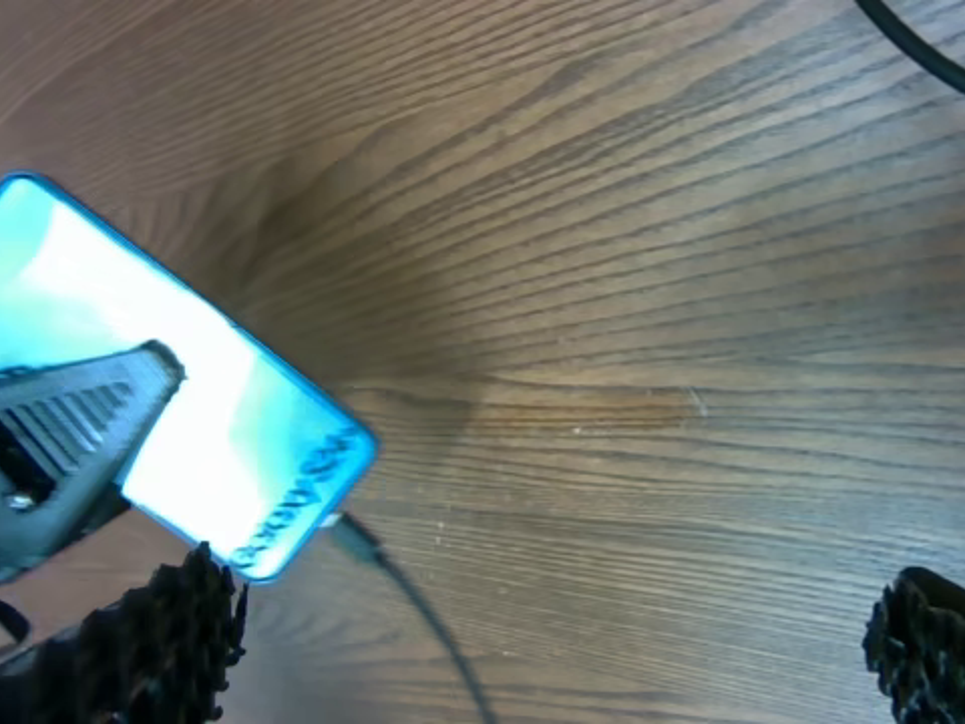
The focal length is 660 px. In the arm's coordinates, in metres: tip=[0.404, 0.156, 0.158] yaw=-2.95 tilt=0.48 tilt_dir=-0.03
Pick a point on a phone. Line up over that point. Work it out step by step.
Phone: at (53, 294)
Where the gripper would land: (786, 326)
Error right in the image ~ -0.207 m
Error up in the image ~ 0.016 m
Image right, in the arm's axes = (cos(yaw), sin(yaw)) = (cos(-2.95), sin(-2.95)) = (-0.982, -0.190)
Image up, in the arm's axes = (-sin(yaw), cos(yaw)) = (0.190, -0.982)
Move = error right * image right + error up * image up = -0.207 * (-0.982, -0.190) + 0.016 * (0.190, -0.982) = (0.206, 0.024) m
Target = tip + move = (0.404, 0.156) + (0.206, 0.024) = (0.610, 0.180) m
Length of the move = sqrt(0.206**2 + 0.024**2) = 0.207 m
Already lined up (within 0.02 m)? 0.207 >= 0.02, so no
